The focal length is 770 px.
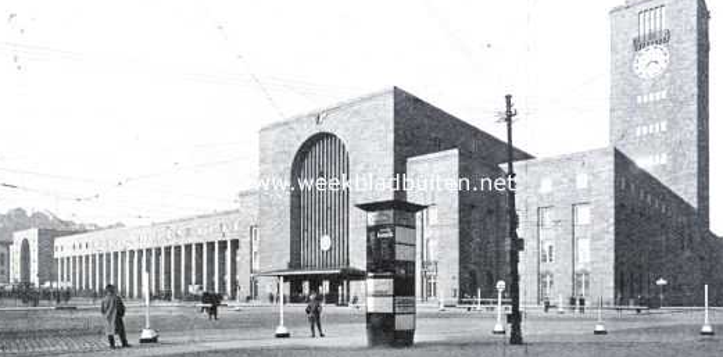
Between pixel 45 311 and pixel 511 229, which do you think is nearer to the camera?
pixel 511 229

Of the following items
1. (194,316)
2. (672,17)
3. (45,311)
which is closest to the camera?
(194,316)

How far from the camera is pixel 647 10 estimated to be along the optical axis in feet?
228

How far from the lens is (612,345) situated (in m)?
18.4

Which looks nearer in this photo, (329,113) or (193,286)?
(329,113)

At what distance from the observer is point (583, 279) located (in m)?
54.4

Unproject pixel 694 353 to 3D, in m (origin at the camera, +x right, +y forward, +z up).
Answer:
(6.91, 15.96, -3.63)

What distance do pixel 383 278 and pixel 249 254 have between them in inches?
2230

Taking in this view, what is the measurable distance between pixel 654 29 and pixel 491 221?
2480 centimetres

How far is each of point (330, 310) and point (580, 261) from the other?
18729 mm

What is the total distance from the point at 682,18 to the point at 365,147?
30212 millimetres

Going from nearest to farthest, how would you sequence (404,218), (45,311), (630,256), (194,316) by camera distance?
(404,218) → (194,316) → (45,311) → (630,256)

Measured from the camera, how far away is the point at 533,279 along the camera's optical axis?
56887mm

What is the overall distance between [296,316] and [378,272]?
72.9 feet

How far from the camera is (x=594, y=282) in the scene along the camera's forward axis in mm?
53280

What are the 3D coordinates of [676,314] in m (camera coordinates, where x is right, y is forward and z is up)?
(17.76, 43.37, -7.67)

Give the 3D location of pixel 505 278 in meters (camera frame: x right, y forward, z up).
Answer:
(11.28, 60.36, -7.81)

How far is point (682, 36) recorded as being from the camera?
66.4 m

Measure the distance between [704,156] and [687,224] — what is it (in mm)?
6211

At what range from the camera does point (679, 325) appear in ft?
96.9

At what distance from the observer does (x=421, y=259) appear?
5826 cm

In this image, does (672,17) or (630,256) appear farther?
(672,17)

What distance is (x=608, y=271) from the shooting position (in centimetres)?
5257
